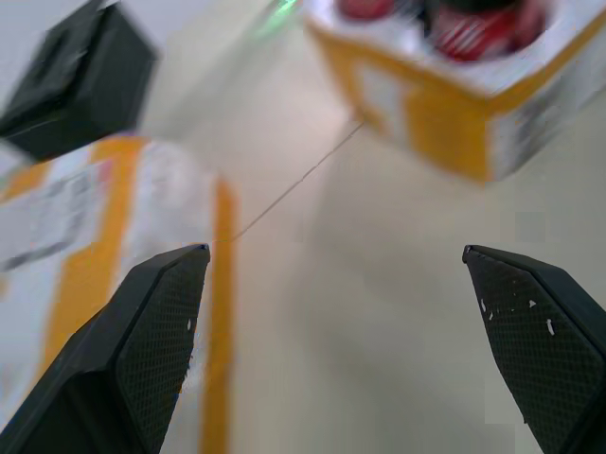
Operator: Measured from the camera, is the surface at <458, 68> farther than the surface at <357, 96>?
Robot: No
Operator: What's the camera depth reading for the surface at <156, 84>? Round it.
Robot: About 48 cm
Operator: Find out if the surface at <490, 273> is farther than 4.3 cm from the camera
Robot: Yes
